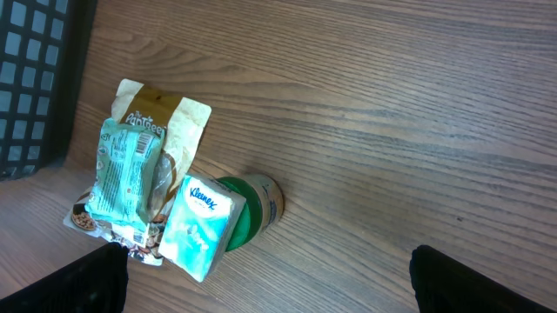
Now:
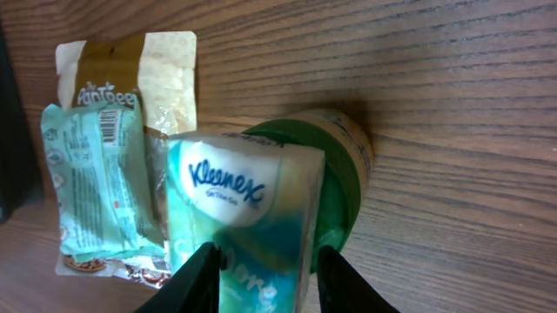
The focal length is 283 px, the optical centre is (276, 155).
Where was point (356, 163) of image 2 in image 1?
[263, 209]
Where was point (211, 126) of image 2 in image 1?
[202, 162]
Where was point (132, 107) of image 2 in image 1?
[159, 136]
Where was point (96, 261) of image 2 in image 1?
[91, 223]
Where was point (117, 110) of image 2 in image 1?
[150, 136]
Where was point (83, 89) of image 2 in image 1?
[132, 114]
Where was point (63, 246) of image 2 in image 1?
[88, 205]
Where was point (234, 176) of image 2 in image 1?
[207, 197]
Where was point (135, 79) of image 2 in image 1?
[167, 121]
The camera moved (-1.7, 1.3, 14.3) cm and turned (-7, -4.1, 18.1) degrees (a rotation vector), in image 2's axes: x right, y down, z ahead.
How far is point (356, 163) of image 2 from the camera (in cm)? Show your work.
Same point in image 1: (263, 209)
Lens distortion: small
With the camera's turn undone = (263, 209) rotated by (7, 4.1, -18.1) degrees = (295, 173)
Parallax in x = 295 - 356 = -61 px
Pixels from centre = 295 - 276 = 19 px
Depth = (focal length * move right - pixels from centre * move ahead) / parallax = (283 * (-1.7) - 19 * 14.3) / (-61) = (-481.1 - 271.7) / (-61) = -752.8 / (-61) = 12.3 cm
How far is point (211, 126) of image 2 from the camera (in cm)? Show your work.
Same point in image 1: (202, 162)
Lens distortion: small
With the camera's turn undone = (202, 162) rotated by (7, 4.1, -18.1) degrees = (223, 147)
Parallax in y = 147 - 126 = 21 px
Pixels from centre = 147 - 155 = -8 px
Depth = (focal length * move down - pixels from centre * move ahead) / parallax = (283 * 1.3 - (-8) * 14.3) / 21 = (367.9 - (-114.4)) / 21 = 482.3 / 21 = 23.0 cm
